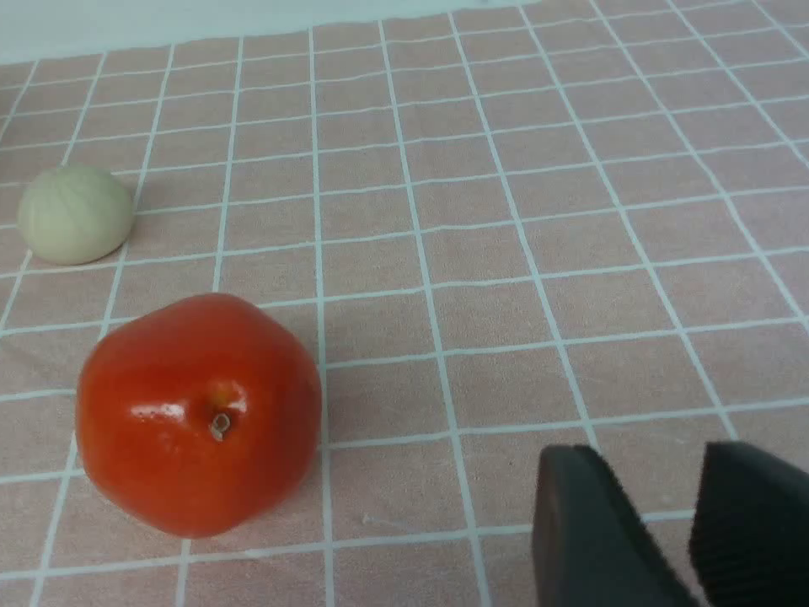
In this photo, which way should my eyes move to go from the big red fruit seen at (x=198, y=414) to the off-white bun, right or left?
Left.

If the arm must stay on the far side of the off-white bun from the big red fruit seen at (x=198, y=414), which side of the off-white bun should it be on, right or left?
Left.

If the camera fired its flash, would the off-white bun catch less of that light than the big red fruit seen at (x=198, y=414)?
Yes.

